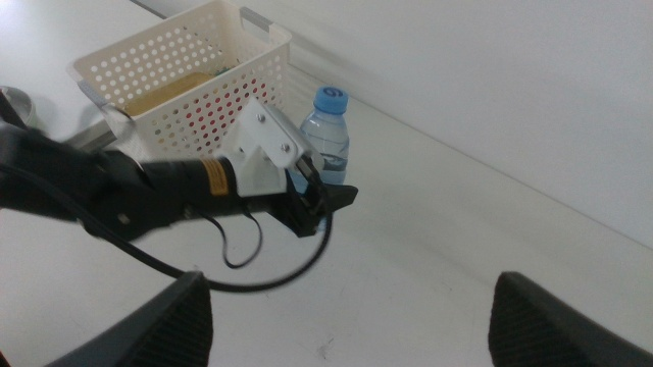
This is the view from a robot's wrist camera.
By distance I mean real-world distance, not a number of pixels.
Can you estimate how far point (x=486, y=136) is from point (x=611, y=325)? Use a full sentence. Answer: Going straight from point (x=611, y=325) to point (x=486, y=136) covers 28.2 centimeters.
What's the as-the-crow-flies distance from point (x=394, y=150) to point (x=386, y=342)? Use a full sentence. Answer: The direct distance between point (x=394, y=150) and point (x=386, y=342) works out to 30.7 centimeters.
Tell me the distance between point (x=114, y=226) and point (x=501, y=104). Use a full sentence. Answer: A straight line from point (x=114, y=226) to point (x=501, y=104) would be 49.4 centimeters long.
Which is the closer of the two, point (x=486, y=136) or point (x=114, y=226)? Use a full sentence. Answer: Of point (x=486, y=136) and point (x=114, y=226), the lower depth value goes to point (x=114, y=226).
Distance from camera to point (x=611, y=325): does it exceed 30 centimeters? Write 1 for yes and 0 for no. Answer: 1
